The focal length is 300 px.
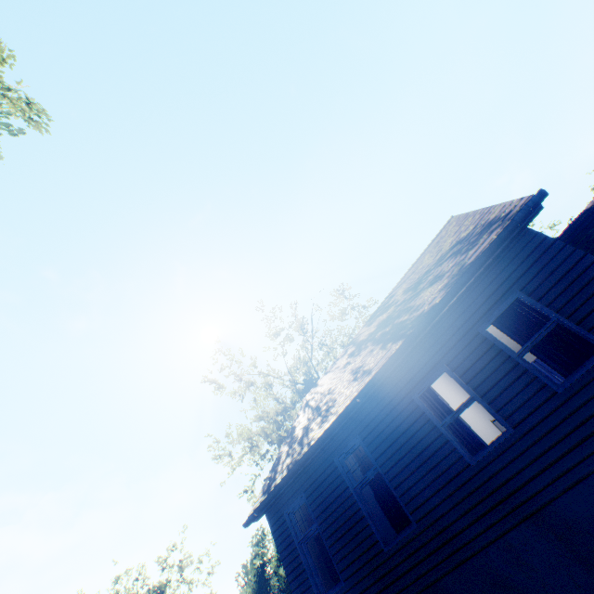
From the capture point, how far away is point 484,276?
20.2 feet

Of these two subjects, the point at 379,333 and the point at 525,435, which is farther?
the point at 379,333

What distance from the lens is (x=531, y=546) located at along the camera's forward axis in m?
4.79

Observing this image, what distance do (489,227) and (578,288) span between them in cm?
219

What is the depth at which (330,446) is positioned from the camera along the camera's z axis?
7.90 metres

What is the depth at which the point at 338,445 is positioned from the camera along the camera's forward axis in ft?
25.4

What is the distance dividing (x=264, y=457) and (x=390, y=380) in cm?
1899

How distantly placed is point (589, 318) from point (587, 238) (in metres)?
4.92

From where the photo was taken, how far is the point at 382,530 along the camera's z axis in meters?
10.8

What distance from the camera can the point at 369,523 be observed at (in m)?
6.70

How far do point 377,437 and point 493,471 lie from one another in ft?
7.74

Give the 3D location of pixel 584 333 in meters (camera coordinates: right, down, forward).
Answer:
(4.70, 0.60, 4.86)

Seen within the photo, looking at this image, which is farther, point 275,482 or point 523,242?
point 275,482

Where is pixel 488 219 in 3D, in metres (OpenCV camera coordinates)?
(4.63, -1.87, 7.18)

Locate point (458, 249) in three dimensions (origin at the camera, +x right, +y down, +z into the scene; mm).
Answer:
(4285, -1272, 7902)

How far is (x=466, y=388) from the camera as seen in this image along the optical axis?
5.89m

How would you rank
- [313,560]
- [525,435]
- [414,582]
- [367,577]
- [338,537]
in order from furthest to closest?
[313,560] > [338,537] > [367,577] > [414,582] > [525,435]

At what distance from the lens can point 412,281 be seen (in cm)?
1054

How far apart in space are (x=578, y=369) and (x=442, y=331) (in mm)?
2226

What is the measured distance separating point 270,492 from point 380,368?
501 centimetres

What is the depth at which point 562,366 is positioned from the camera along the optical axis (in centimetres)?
533

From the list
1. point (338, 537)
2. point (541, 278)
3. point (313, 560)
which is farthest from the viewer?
point (313, 560)

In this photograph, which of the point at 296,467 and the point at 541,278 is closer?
the point at 541,278
